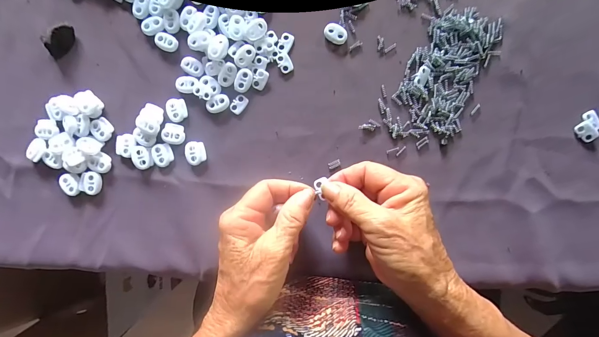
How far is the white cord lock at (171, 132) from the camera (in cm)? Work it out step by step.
Edges: (160, 133), (185, 133)
Actual size ≈ 2.4 cm
Size in the image = 185 - 160 = 25 px
Focal length ≈ 290 px
Depth = focal length × actual size / size in the image = 290 × 2.4 / 25 = 27.8 cm
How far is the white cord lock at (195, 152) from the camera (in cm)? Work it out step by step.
Edges: (195, 141), (195, 166)
Actual size ≈ 2.4 cm
Size in the image = 166 - 141 = 25 px
Depth = focal length × actual size / size in the image = 290 × 2.4 / 25 = 27.8 cm
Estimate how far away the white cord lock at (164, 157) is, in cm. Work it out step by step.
Edges: (162, 143), (162, 167)
Actual size ≈ 2.3 cm
Size in the image = 167 - 143 = 24 px
Depth = focal length × actual size / size in the image = 290 × 2.3 / 24 = 27.8 cm
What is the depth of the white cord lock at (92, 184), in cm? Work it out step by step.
Edges: (90, 171), (90, 195)
Actual size ≈ 2.4 cm
Size in the image = 195 - 171 = 24 px
Depth = focal length × actual size / size in the image = 290 × 2.4 / 24 = 29.0 cm
